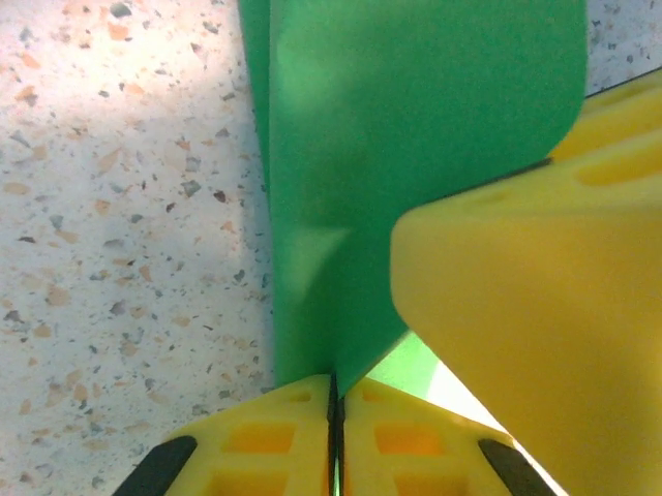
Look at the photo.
How far to the side of the end effector does the green paper at (396, 103) lie? Answer in a sentence. Answer: Measured sideways from the fingers, the position of the green paper at (396, 103) is 11 millimeters to the right.
what's the forward distance to the green paper at (396, 103) from the fingertips along the tool axis
Answer in a sentence. Answer: Moving straight along its axis, the tool tip reaches the level of the green paper at (396, 103) after 10 millimeters.
In the hand cam, gripper up or down to aim squarely at the green paper at (396, 103)? Answer in a sentence. Answer: To be aimed dead at the green paper at (396, 103), I should move in my camera view up.
